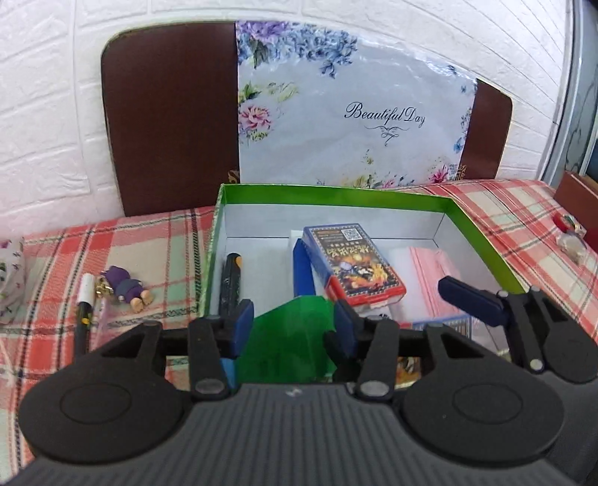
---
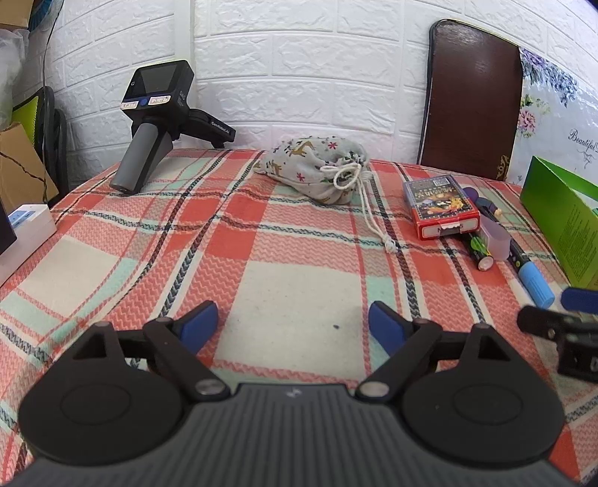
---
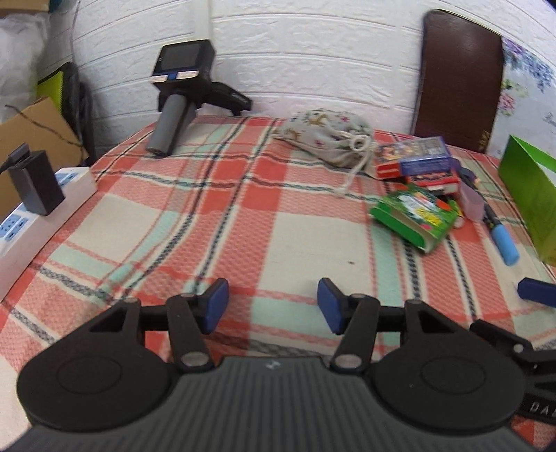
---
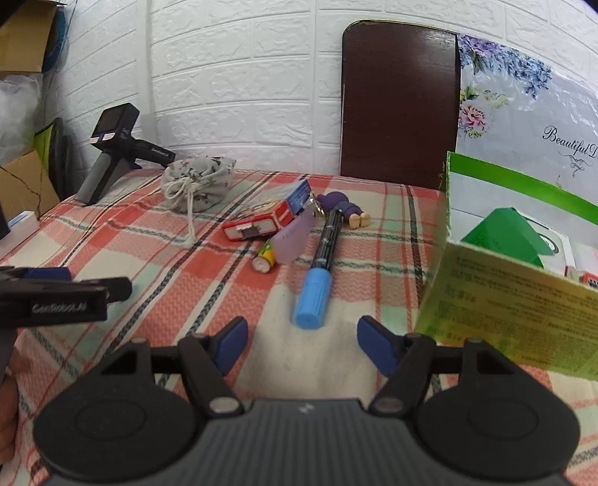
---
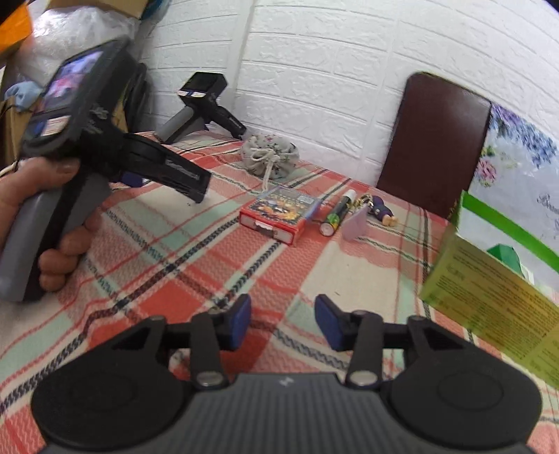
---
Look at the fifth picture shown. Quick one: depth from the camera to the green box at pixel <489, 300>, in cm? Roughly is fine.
16

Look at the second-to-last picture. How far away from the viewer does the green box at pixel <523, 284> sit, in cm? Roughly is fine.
10

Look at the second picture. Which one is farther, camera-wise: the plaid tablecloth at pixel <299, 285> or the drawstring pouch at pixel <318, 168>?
drawstring pouch

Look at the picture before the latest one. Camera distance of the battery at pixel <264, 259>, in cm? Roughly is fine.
20

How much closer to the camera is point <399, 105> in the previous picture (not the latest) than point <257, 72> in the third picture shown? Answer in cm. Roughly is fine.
6

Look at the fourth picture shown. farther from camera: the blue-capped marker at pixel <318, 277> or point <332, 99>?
point <332, 99>

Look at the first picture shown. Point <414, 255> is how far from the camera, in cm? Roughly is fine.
26

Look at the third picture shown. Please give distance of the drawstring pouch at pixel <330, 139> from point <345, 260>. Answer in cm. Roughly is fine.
13

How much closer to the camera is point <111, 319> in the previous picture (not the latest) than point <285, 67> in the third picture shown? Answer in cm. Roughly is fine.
22

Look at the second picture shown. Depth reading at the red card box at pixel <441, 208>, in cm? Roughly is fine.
21

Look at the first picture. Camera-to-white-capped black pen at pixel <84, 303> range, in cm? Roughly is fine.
20

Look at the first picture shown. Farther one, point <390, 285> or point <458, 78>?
point <458, 78>

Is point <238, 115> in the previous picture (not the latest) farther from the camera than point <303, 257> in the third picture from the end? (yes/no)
Yes.

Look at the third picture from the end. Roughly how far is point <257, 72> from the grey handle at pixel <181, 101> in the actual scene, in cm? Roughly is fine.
16

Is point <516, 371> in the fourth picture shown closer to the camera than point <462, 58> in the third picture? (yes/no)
Yes.

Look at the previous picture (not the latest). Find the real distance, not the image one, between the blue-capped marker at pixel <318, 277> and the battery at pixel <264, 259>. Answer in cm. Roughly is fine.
5

